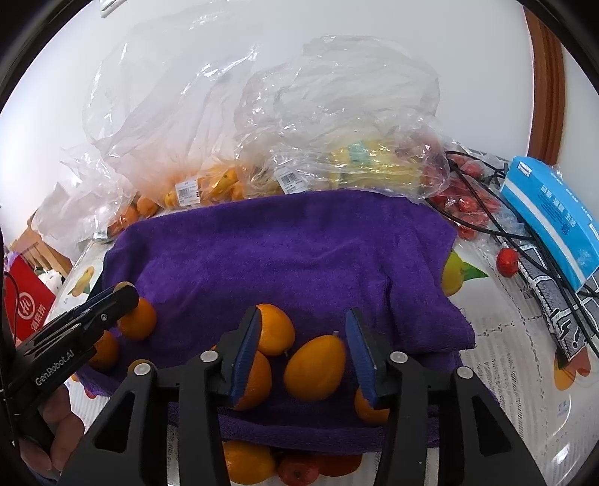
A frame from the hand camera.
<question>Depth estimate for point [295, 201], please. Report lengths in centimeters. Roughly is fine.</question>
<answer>22 centimeters</answer>
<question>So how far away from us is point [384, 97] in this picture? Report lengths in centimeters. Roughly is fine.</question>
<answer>14 centimeters</answer>
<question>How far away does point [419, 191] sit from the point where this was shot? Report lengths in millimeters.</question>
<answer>178 millimeters</answer>
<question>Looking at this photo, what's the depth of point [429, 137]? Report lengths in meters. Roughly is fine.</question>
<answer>0.15 meters</answer>
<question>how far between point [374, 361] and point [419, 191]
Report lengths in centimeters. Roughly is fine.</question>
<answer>16 centimeters</answer>
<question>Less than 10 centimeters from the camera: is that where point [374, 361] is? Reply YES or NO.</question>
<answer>YES</answer>
